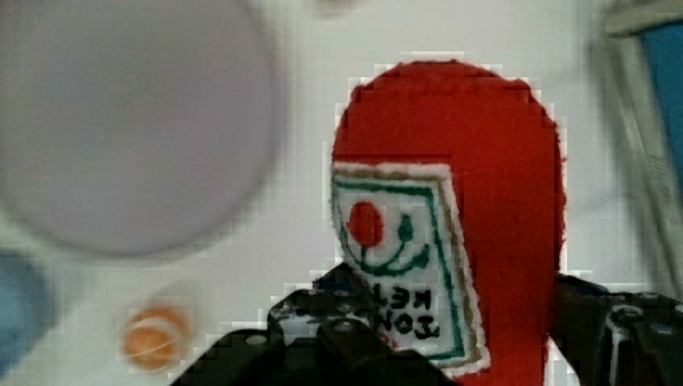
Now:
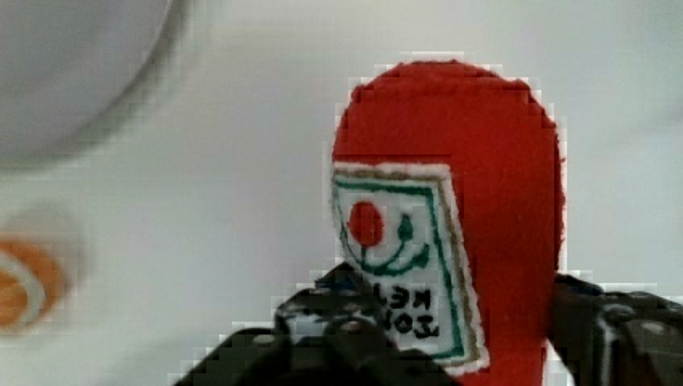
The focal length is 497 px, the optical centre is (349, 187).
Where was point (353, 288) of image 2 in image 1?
on the gripper
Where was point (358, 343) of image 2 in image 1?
on the gripper
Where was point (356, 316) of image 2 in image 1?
on the gripper
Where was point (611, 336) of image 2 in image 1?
on the gripper
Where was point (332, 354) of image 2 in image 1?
on the gripper
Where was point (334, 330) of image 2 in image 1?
on the gripper
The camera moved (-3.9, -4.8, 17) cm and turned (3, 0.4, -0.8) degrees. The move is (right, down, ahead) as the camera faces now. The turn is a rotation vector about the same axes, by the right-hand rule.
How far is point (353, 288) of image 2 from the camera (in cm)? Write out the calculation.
In image 1: it moves with the camera, so can't triangulate
Depth ≈ 13.5 cm
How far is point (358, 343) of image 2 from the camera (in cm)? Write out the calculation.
In image 1: it moves with the camera, so can't triangulate
Depth ≈ 10.3 cm
